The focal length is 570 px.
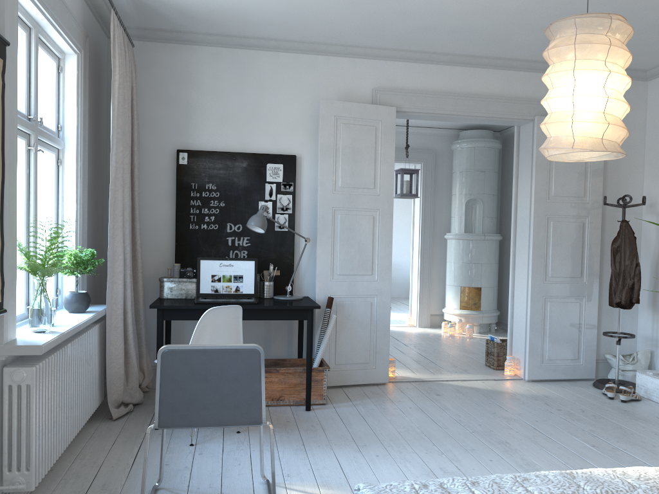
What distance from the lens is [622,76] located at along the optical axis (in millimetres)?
2181

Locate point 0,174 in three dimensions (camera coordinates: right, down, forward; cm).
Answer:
(-134, -34, 232)

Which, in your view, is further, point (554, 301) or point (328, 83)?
point (554, 301)

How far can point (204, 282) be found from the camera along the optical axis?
14.0ft

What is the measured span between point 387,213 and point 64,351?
2.77 metres

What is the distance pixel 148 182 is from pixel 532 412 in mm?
3408

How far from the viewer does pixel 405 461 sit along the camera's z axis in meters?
3.18

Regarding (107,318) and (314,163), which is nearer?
(107,318)

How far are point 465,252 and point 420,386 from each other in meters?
3.20

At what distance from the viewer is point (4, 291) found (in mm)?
2423

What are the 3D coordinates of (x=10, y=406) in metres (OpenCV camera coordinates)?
(-1.39, 0.65, 2.49)

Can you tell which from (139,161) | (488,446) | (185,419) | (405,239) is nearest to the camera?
(185,419)

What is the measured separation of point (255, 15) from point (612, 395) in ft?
13.1

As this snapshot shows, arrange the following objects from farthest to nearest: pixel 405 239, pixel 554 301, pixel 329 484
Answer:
pixel 405 239 > pixel 554 301 > pixel 329 484

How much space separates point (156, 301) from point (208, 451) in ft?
3.99

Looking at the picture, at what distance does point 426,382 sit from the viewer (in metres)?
4.98

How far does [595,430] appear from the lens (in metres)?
3.79

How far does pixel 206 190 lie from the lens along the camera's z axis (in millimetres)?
4554

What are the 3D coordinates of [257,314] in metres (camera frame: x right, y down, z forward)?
(-0.50, 0.40, 4.00)

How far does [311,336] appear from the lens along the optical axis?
13.3 feet

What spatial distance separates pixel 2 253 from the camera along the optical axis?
2.37 m

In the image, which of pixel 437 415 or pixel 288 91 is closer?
pixel 437 415

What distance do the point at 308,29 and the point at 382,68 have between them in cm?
78
